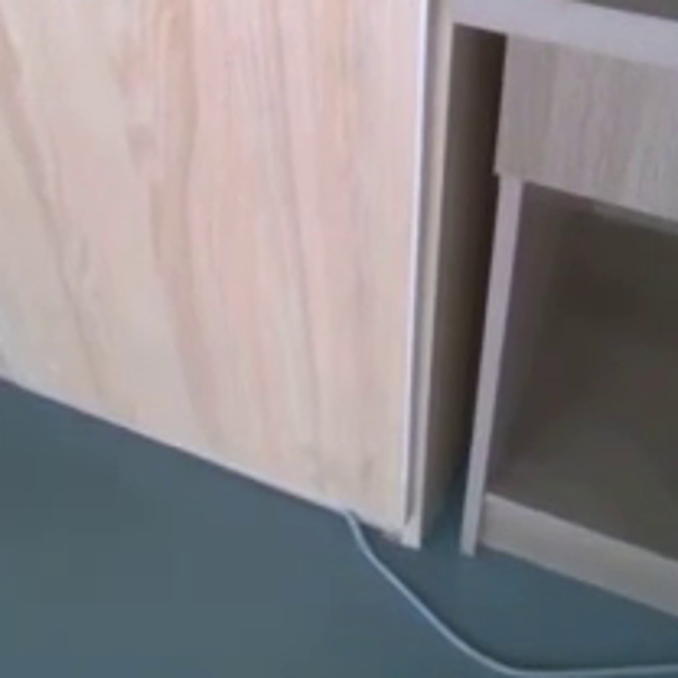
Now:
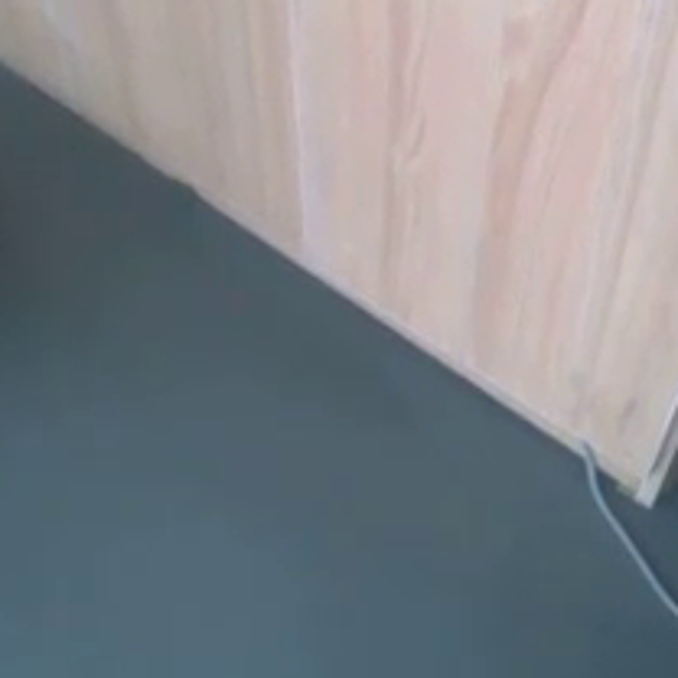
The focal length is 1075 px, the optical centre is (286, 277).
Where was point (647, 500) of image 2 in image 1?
[413, 541]
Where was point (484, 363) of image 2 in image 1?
[221, 449]
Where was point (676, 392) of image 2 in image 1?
[403, 445]
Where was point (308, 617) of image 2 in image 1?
out of view
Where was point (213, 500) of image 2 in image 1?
out of view
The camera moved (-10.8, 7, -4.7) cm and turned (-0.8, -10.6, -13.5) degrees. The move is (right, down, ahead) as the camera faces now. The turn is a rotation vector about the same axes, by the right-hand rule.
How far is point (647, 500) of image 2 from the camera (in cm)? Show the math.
Same point in image 1: (413, 541)
Lens distortion: small
Corrected for the turn = (413, 541) rotated by (0.8, 10.6, 13.5) degrees = (552, 581)
Shift in x = 552 - 647 = -95 px
Pixels from centre = 552 - 286 = 266 px
Depth = (focal length * move right - pixels from centre * move ahead) / shift = (1075 * (-10.8) - 266 * (-4.7)) / (-95) = (-11610 - (-1250.2)) / (-95) = -10359.8 / (-95) = 109.1 cm
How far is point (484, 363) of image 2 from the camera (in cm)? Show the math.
Same point in image 1: (221, 449)
Lens distortion: small
Corrected for the turn = (221, 449) rotated by (0.8, 10.6, 13.5) degrees = (382, 438)
Shift in x = 382 - 484 = -102 px
Pixels from centre = 382 - 286 = 96 px
Depth = (focal length * move right - pixels from centre * move ahead) / shift = (1075 * (-10.8) - 96 * (-4.7)) / (-102) = (-11610 - (-451.2)) / (-102) = -11158.8 / (-102) = 109.4 cm
